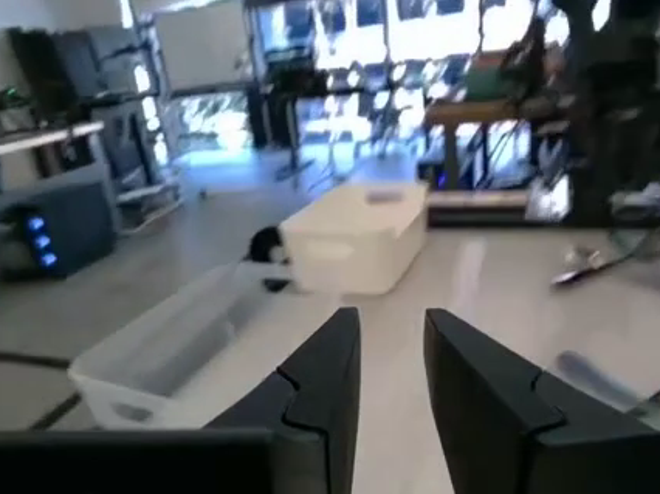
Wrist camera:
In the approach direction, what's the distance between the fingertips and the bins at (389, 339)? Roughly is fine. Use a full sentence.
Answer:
Looking down the gripper's axis, the fingertips are behind the bins at (389, 339) by 33 centimeters.
